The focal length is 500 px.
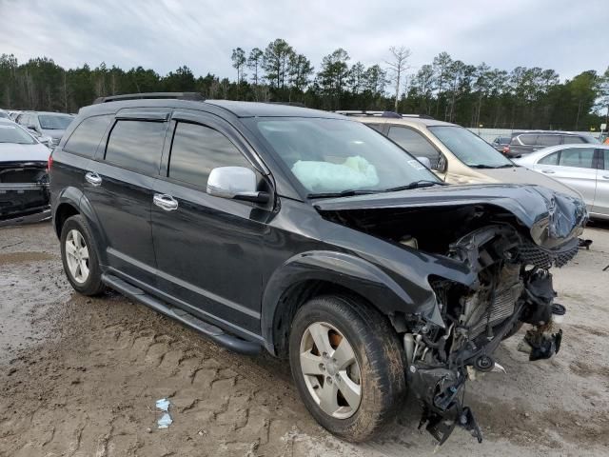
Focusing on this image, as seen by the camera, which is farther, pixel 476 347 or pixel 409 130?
pixel 409 130

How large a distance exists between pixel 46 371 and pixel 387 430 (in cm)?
236

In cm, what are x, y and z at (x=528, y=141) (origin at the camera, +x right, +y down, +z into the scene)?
(755, -293, 1677)

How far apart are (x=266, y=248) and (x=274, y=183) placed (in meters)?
0.39

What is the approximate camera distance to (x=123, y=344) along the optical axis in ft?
12.8

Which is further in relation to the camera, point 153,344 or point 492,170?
point 492,170

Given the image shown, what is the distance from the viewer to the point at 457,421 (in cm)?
242

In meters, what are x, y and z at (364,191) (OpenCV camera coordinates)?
(0.38, -0.23, 3.11)

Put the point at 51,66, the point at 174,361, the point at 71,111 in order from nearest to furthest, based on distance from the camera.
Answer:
the point at 174,361 → the point at 71,111 → the point at 51,66

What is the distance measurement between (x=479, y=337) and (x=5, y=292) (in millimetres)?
4489

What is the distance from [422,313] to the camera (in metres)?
2.34

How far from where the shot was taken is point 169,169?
3.59 meters

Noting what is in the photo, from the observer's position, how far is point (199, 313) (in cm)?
344

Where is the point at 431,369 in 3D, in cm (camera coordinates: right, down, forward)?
(61, 68, 239)

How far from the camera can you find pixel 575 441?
9.54 ft

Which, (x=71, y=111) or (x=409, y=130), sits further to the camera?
(x=71, y=111)

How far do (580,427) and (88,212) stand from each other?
4.04 metres

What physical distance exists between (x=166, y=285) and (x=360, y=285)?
1737 mm

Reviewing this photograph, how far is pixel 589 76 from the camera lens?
7669 cm

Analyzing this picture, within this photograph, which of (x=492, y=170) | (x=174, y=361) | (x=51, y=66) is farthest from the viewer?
(x=51, y=66)

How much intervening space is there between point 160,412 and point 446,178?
5.06 metres

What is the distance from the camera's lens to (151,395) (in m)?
3.18

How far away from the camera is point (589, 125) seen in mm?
69125
